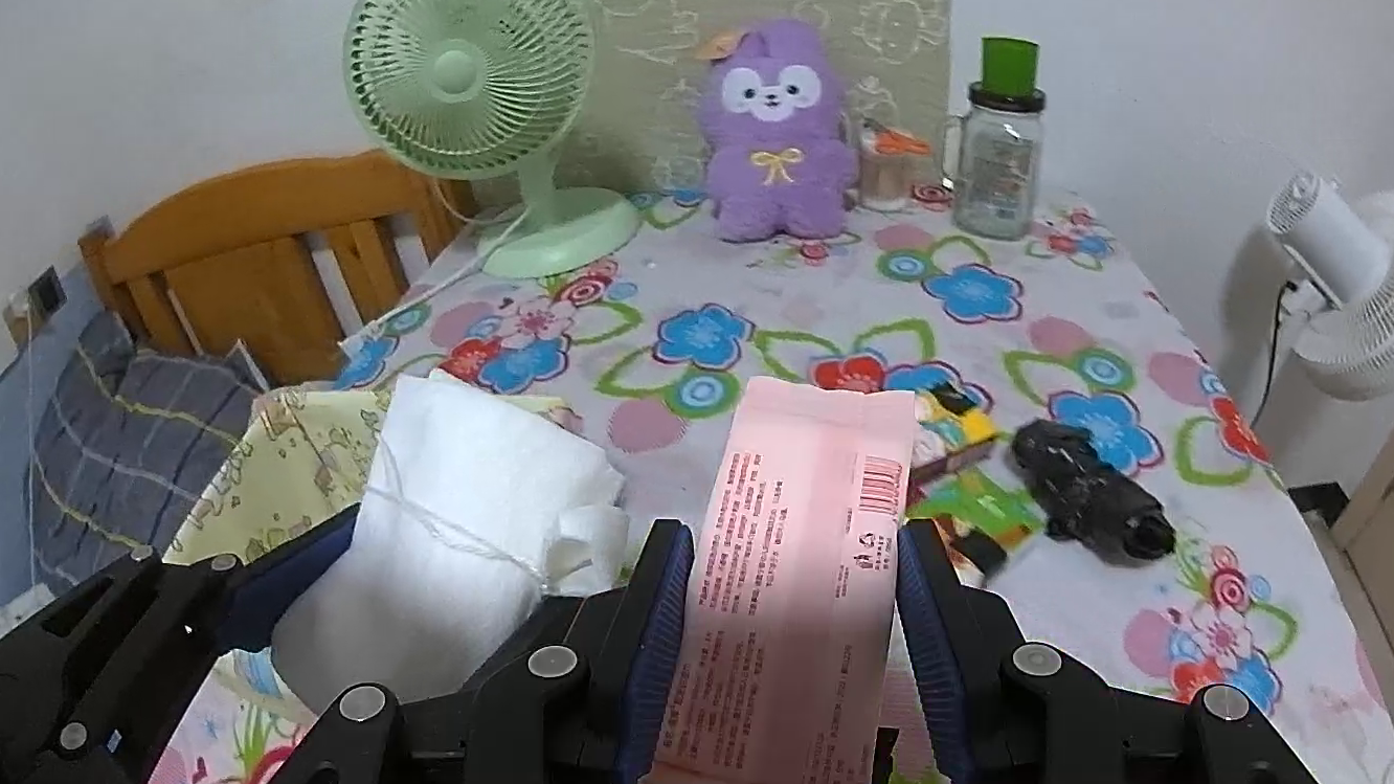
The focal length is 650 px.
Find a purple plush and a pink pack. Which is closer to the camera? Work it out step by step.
Purple plush: at (772, 131), depth ≈ 54.8 cm
Pink pack: at (799, 591), depth ≈ 11.2 cm
Comparison: 11.2 < 54.8
Closer to the camera: pink pack
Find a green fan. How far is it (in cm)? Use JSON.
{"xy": [474, 79], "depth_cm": 40.2}
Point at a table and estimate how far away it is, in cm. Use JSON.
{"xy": [1269, 665], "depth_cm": 23.6}
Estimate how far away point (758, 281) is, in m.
0.532
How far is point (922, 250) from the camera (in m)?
0.565
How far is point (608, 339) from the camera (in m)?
0.475
